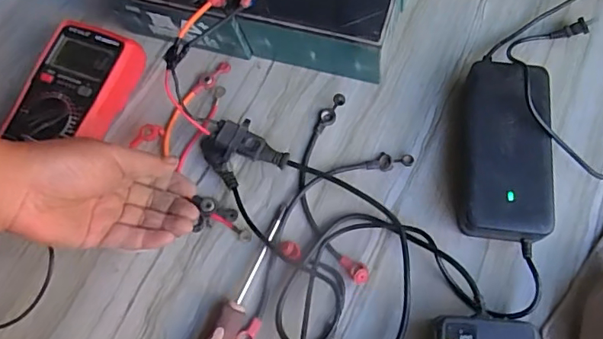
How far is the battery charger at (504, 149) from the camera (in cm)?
48.9
